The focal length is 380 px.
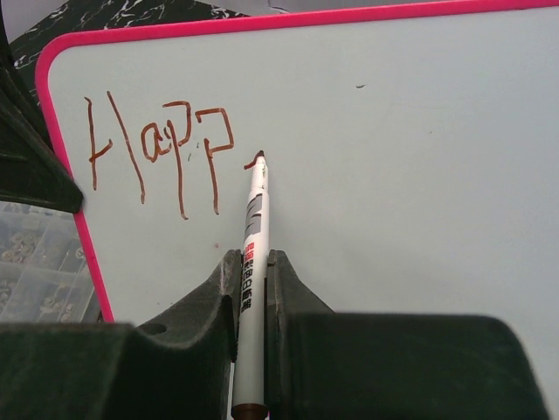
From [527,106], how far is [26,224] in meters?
0.413

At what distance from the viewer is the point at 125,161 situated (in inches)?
7.79

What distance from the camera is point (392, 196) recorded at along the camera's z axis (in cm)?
20.3

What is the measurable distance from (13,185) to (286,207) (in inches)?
5.54

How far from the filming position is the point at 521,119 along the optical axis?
0.620 feet

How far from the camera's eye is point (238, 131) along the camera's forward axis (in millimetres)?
192

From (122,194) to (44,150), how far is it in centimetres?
4.3

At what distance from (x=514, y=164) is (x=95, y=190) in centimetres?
22.2

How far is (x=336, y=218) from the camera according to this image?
0.208 meters

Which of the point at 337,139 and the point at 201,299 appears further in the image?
the point at 337,139

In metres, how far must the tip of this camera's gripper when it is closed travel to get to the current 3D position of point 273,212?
0.061

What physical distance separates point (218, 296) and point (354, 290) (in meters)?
0.147

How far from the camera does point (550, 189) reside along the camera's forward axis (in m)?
0.202

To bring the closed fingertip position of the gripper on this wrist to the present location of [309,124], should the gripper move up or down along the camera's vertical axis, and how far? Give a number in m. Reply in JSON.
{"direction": "up", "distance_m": 0.062}

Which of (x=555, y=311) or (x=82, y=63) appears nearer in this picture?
(x=82, y=63)

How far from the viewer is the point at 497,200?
0.204m

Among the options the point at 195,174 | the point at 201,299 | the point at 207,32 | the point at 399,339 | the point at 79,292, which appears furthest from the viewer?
the point at 79,292

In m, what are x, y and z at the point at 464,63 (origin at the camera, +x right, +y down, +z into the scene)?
(0.088, -0.069, 0.180)

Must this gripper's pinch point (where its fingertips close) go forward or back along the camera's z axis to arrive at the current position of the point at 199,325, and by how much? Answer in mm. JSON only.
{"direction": "back", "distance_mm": 75}

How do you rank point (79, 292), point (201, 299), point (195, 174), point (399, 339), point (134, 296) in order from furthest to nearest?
point (79, 292)
point (134, 296)
point (195, 174)
point (201, 299)
point (399, 339)

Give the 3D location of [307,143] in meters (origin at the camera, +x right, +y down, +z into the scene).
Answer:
(0.014, -0.034, 0.194)

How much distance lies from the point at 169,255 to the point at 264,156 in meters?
0.081

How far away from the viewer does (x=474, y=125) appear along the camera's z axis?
19.0 centimetres

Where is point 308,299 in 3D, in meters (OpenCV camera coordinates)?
(0.007, 0.022, 0.092)

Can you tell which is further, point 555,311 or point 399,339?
point 555,311

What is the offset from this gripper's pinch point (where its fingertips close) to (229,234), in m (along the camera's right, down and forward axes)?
(-0.019, -0.006, 0.063)

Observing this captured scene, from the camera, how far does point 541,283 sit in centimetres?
22.2
